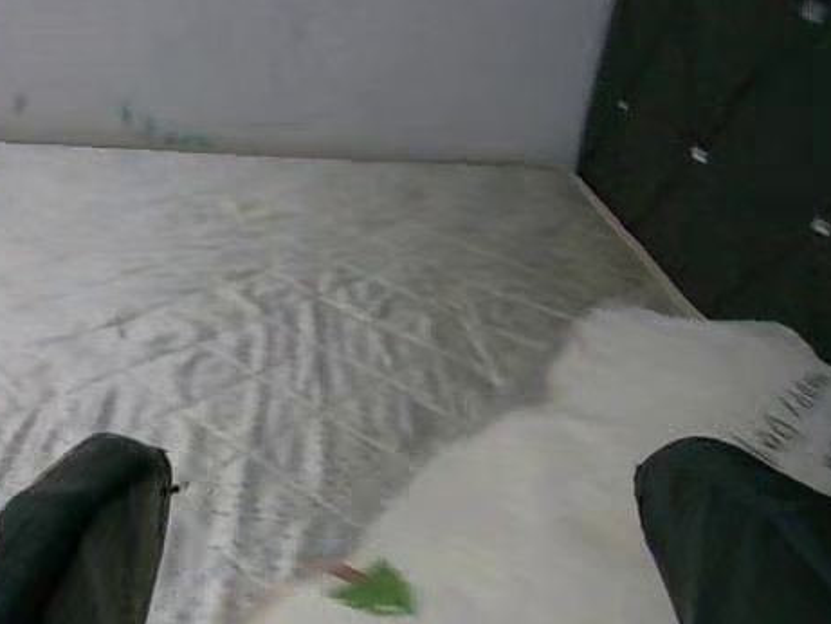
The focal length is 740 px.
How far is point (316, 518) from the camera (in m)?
0.628
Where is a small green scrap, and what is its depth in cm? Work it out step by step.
Position in the image: (374, 592)
Endpoints: (336, 588), (411, 588)
Size in pixels = 411 - 336 = 75 px
Actual size ~ 4.2 cm
Distance from the camera = focal length * actual size / size in pixels = 740 * 4.2 / 75 = 41.4 cm
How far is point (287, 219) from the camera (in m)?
1.126
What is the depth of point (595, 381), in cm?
54.8
